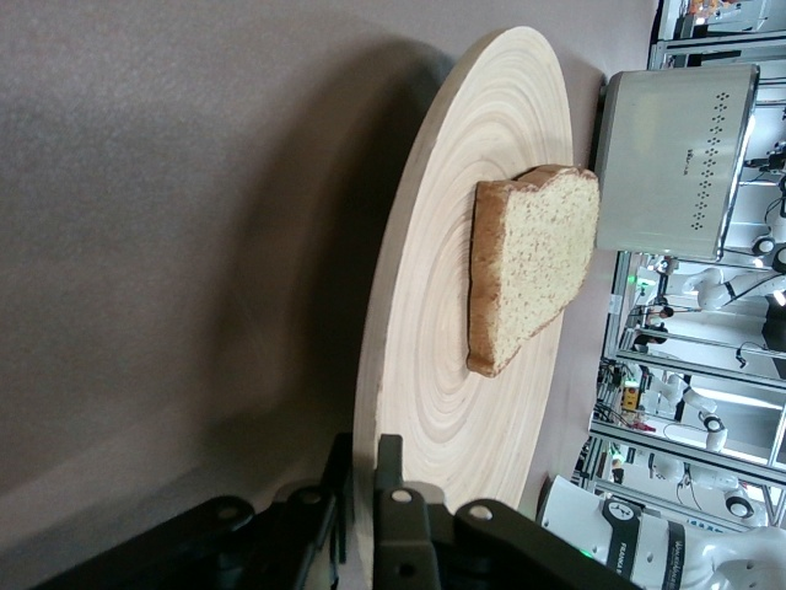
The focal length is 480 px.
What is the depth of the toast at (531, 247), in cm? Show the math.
Real size ≈ 11.2 cm
Endpoints: (521, 345), (540, 166)
Size in the image = √((540 − 521)² + (345 − 166)²) = 180 px
Distance from the camera = focal length × real size / size in the image = 480 × 11.2 / 180 = 29.9 cm
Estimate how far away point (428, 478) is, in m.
0.246
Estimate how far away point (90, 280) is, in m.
0.107
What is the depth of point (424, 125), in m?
0.154
